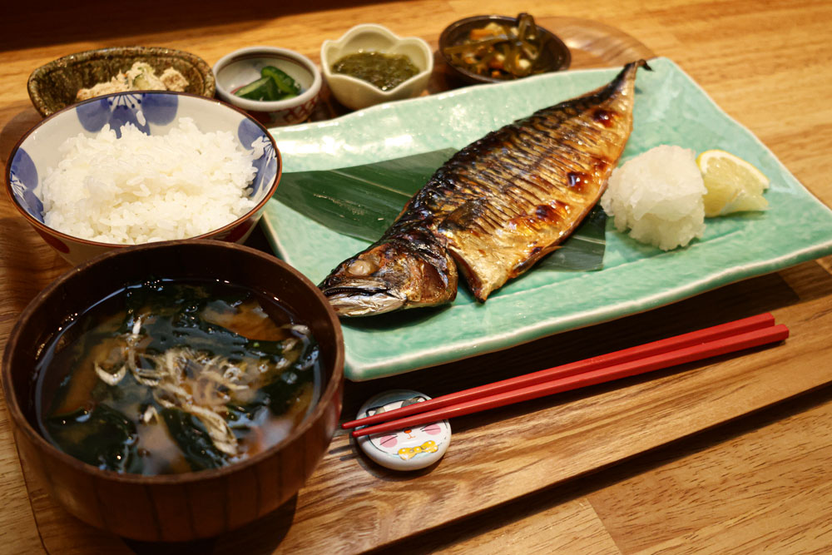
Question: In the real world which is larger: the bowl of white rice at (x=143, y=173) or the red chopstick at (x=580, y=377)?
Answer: my pick is the red chopstick

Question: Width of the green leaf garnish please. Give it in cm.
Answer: 5.4 cm wide.

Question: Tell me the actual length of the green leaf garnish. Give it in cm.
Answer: Around 18.1 cm, longest side.

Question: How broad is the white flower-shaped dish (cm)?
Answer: It measures about 7.3 cm.

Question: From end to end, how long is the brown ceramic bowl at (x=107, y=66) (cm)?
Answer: It's about 10.2 cm long.

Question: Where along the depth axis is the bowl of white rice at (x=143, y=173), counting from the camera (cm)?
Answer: About 42.2 cm from the camera.

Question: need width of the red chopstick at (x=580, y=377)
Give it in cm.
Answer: roughly 0.8 cm

